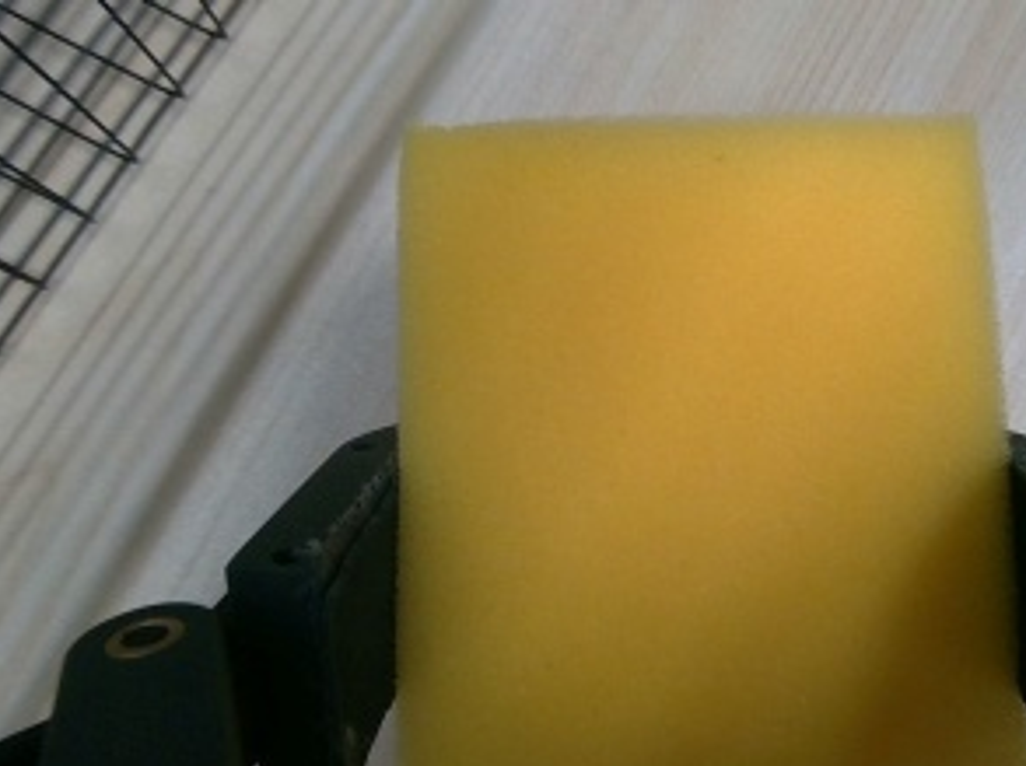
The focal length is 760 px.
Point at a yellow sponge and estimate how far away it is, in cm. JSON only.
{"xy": [709, 641], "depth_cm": 7.8}
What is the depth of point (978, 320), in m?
0.082
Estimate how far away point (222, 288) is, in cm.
13.0
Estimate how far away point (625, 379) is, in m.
0.079
